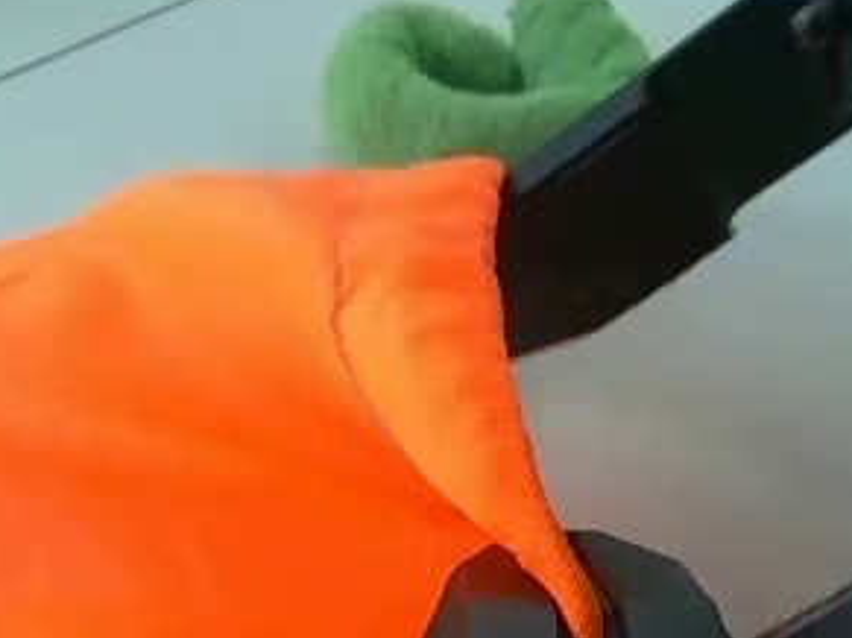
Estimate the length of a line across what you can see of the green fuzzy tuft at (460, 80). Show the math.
Physical size ≈ 6.7 cm
Endpoints: (324, 111), (639, 41)
Size in pixels = √((639 − 324)² + (111 − 41)²) = 323 px
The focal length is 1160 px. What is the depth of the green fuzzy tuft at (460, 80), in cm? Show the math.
Depth = focal length × physical size ÷ size in pixels = 1160 × 6.7 ÷ 323 = 24.1 cm
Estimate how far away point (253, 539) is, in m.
0.121
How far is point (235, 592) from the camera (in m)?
0.116
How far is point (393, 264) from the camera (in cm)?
12.1
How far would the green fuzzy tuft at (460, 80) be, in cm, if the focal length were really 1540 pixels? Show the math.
Depth = focal length × physical size ÷ size in pixels = 1540 × 6.7 ÷ 323 = 31.9 cm
